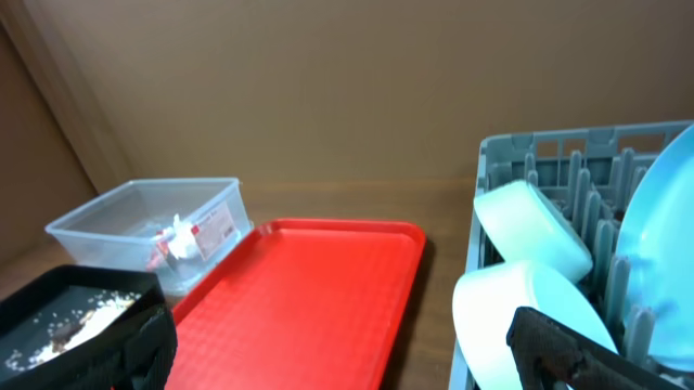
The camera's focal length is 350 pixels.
* **the pale blue plate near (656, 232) lateral position vs fingertips:** 268 mm to the right
* **forward TCP travel left to the pale blue plate:** 189 mm
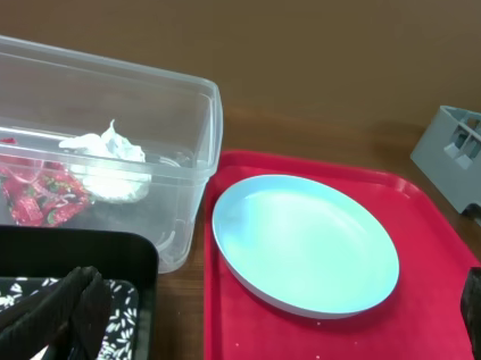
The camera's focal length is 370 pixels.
* **the plate near (306, 247) lateral position vs fingertips:** 20 mm to the right
* **forward TCP travel left to the plate near (306, 247):** 220 mm
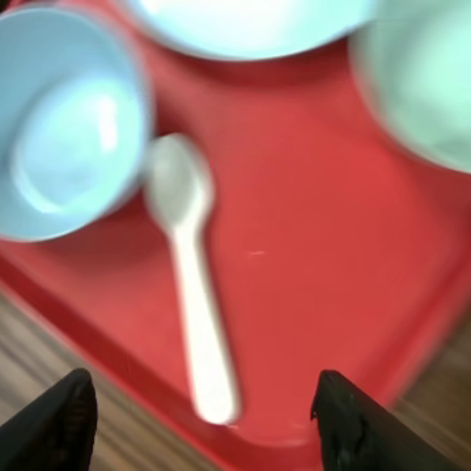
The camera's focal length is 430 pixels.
* **the pale blue bowl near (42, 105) lateral position vs fingertips:** 101 mm to the left
* **forward TCP travel left to the pale blue bowl:** 196 mm
